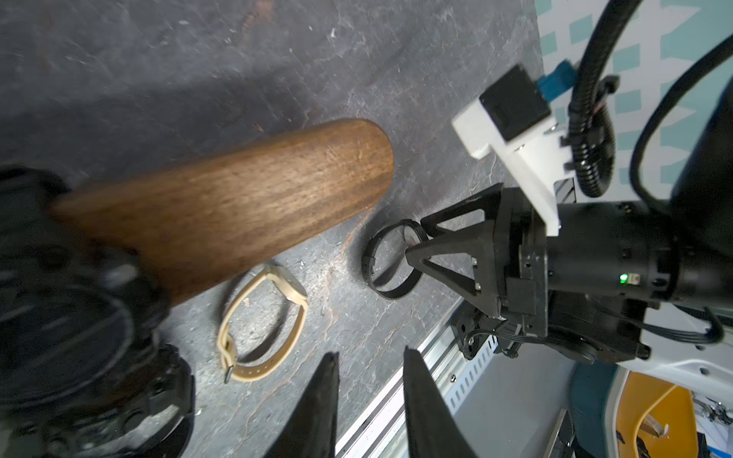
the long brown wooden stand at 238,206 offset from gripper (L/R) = 54 mm left
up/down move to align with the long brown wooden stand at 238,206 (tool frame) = 46 mm up
